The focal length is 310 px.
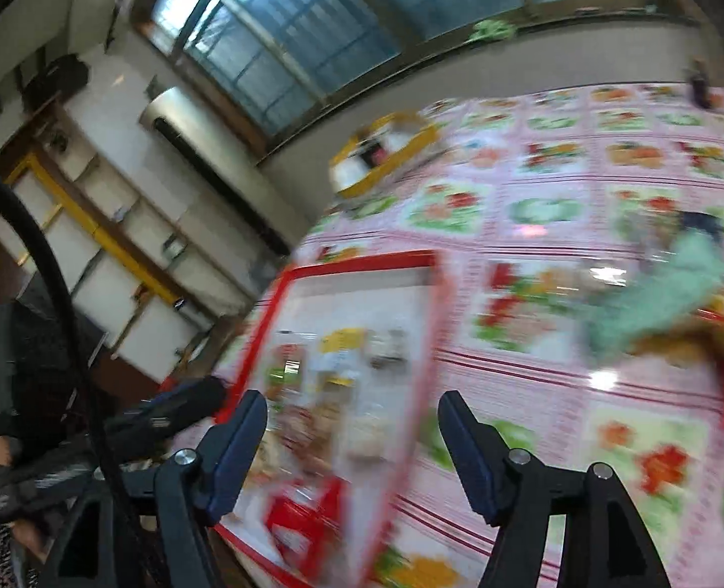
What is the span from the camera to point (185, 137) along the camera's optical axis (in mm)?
1490

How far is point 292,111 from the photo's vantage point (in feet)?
5.903

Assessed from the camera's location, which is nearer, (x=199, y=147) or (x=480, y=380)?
(x=480, y=380)

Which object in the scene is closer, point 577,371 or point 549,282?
point 577,371

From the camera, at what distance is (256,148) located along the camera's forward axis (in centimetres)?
191.8

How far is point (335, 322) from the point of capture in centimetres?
31.7

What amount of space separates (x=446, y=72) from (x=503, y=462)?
142.3 centimetres

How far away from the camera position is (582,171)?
11.08 inches

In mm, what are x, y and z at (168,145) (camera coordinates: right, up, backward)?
(-1214, 975, -1524)

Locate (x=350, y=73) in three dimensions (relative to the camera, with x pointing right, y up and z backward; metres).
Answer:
(-0.053, 1.251, -1.427)

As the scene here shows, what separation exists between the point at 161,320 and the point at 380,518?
7.020ft

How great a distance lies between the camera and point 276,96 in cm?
173.9

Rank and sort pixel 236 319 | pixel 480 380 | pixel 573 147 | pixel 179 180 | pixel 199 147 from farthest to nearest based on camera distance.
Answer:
pixel 179 180
pixel 199 147
pixel 236 319
pixel 573 147
pixel 480 380

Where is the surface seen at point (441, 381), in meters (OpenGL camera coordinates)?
(0.065, -0.070, -0.238)

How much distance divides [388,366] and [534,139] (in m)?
0.405

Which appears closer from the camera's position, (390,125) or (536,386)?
(536,386)

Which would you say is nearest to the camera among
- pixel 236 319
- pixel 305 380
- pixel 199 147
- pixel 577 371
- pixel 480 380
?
pixel 577 371

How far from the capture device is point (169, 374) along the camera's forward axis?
1808 millimetres

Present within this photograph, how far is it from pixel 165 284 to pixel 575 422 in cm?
215.6

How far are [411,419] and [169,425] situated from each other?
153mm

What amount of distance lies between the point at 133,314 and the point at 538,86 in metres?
2.532

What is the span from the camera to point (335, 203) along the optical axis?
0.541 m

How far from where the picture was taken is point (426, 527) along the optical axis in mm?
161
